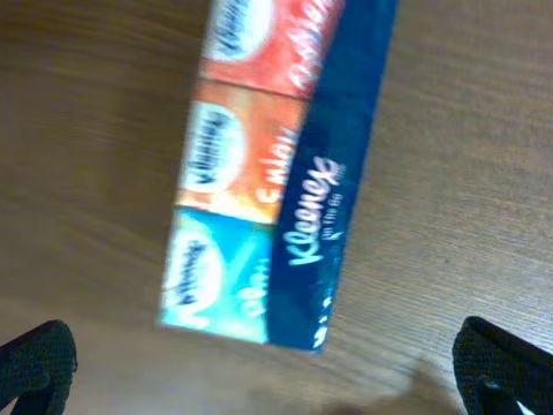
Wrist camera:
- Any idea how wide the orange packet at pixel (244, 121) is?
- I'd estimate 44 mm.
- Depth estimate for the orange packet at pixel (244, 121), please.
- Roughly 152 mm from the viewpoint.
